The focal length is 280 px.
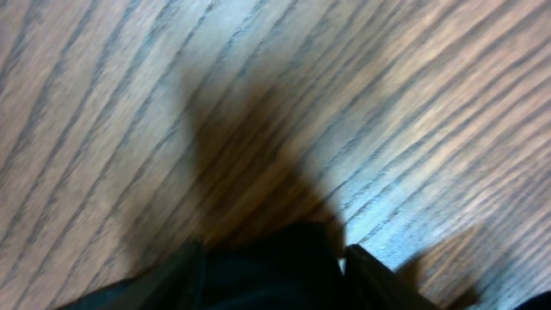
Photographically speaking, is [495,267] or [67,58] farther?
[495,267]

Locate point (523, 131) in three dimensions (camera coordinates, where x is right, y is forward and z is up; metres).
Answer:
(0.082, 0.092, 0.008)

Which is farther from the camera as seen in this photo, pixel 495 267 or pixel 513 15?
pixel 495 267

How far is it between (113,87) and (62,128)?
2.1cm

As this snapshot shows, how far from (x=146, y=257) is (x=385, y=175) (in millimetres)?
87

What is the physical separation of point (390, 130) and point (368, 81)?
0.057 feet

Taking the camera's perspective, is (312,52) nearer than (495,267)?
Yes

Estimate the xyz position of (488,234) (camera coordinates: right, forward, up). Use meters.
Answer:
(0.078, 0.101, -0.029)

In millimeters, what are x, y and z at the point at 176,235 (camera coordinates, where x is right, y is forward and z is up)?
(-34, 96, -28)

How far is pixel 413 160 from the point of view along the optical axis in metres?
0.093

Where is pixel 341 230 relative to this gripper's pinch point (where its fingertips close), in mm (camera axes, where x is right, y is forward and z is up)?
(24, 3, 7)

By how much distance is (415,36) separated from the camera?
0.272 ft

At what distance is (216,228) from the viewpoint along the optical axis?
0.096 meters

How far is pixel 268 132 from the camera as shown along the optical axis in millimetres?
88

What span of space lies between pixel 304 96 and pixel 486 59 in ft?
0.189

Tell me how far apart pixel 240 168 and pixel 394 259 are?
2.59 inches

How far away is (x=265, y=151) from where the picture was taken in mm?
90

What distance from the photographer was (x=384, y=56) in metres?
0.084

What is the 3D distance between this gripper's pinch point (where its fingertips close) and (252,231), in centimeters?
1.1

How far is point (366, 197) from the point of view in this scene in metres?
0.096

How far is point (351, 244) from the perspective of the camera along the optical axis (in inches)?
3.93

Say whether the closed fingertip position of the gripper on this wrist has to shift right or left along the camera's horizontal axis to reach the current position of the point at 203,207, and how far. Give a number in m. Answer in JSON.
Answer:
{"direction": "left", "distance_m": 0.024}

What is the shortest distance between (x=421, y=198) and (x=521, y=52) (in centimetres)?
5.4

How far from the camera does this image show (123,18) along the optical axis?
3.09 inches

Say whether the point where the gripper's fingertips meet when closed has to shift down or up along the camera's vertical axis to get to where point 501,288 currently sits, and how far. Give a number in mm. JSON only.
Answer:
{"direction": "down", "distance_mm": 18}
